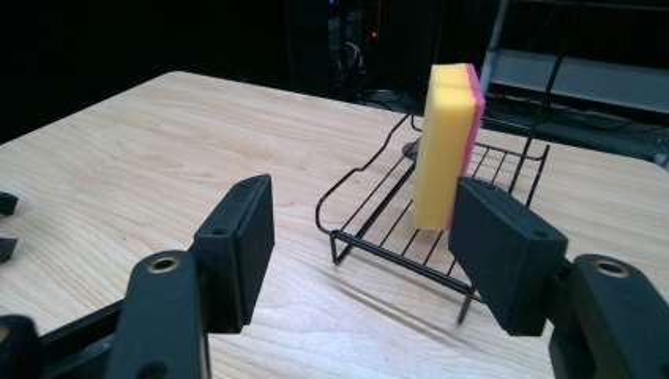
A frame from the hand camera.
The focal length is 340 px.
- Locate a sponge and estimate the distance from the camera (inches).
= (447, 146), 8.8 inches
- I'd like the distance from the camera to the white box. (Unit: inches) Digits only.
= Not in view.
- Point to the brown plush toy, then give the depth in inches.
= Not in frame.
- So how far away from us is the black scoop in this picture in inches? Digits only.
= Not in frame.
